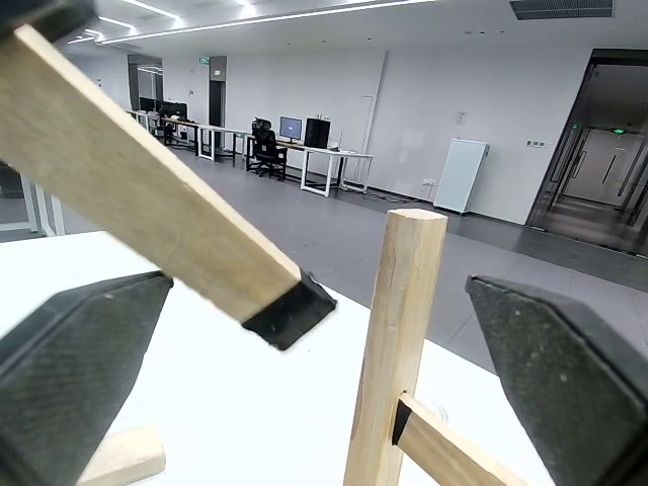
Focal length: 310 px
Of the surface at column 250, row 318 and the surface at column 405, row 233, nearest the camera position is the surface at column 250, row 318.
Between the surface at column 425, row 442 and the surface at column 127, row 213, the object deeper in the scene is the surface at column 425, row 442.
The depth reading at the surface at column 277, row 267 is 10.1 centimeters.
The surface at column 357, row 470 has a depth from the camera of 16.1 centimeters.
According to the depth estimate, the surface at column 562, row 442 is 5.9 centimeters from the camera.
